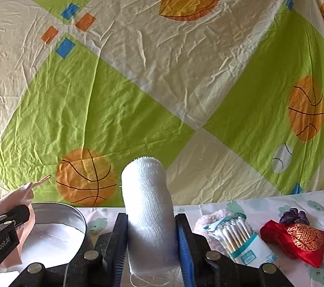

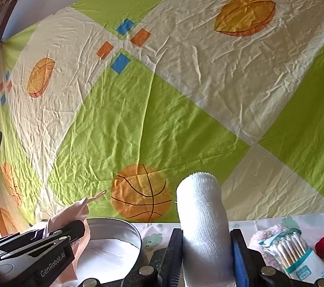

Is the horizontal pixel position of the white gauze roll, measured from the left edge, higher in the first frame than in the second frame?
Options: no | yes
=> no
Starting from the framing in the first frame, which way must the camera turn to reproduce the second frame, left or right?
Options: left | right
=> left
